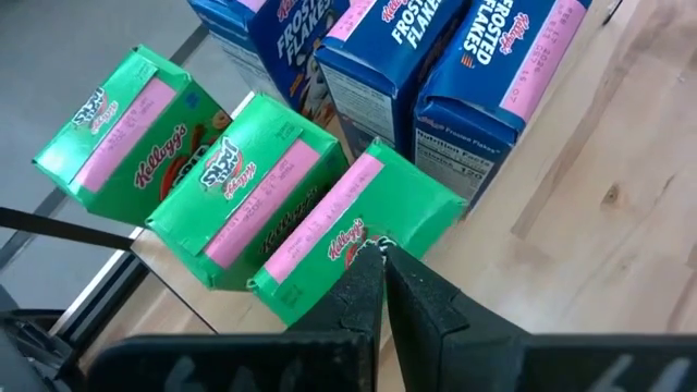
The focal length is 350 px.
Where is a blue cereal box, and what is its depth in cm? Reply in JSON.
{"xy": [492, 72], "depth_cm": 12.7}
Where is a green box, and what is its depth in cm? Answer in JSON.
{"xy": [272, 167], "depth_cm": 13.2}
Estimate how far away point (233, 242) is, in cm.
12.6
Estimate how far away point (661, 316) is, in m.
0.241
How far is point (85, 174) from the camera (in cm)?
14.5
